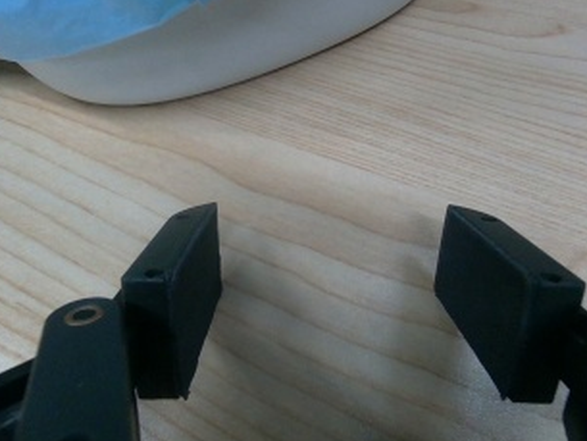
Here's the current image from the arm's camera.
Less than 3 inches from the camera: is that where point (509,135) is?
no
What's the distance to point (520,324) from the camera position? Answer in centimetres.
Around 6.7 centimetres.
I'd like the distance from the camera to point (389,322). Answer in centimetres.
About 10.5 centimetres.
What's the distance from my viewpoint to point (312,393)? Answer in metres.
It's 0.096 metres away.
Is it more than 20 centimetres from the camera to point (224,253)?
no
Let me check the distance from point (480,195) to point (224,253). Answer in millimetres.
About 76 millimetres.
